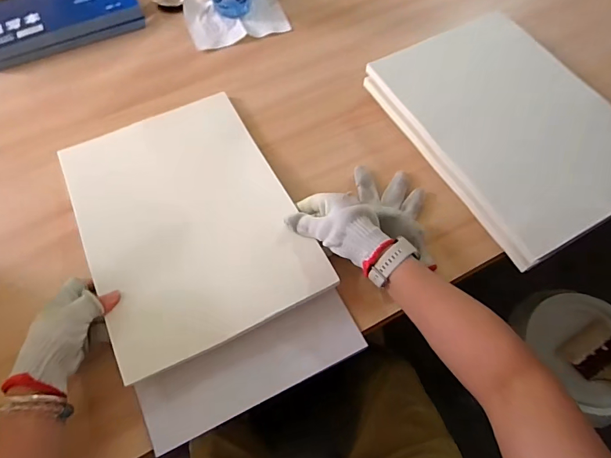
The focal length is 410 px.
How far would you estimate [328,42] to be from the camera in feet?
2.36

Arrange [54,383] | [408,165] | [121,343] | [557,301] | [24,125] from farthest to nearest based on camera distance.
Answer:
[557,301] → [24,125] → [408,165] → [121,343] → [54,383]

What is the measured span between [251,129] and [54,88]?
34.9 cm

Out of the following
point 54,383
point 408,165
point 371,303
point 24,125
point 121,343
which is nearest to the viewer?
point 54,383

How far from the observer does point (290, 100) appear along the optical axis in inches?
25.95

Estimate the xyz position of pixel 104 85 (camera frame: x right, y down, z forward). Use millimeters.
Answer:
(-330, -236, 691)

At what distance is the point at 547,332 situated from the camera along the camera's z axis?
2.679 feet

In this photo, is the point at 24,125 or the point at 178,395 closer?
the point at 178,395

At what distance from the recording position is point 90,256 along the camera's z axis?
1.633 feet

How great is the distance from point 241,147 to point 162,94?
18.4cm

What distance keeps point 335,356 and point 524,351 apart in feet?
0.65

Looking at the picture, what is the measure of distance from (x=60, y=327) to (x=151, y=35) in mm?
537

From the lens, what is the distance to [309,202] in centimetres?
52.0

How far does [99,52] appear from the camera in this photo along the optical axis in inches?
28.00

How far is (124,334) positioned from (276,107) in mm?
398

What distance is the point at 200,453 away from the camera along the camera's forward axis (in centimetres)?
67.5

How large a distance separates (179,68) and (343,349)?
52.9cm

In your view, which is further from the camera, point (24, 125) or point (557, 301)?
point (557, 301)

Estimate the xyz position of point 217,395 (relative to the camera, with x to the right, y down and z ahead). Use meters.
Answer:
(-0.101, 0.191, 0.462)

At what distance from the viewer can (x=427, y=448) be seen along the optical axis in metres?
0.62

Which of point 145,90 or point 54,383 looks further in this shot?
point 145,90

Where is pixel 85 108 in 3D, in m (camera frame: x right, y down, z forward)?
(-0.358, -0.195, 0.683)

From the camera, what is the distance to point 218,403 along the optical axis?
1.504 feet
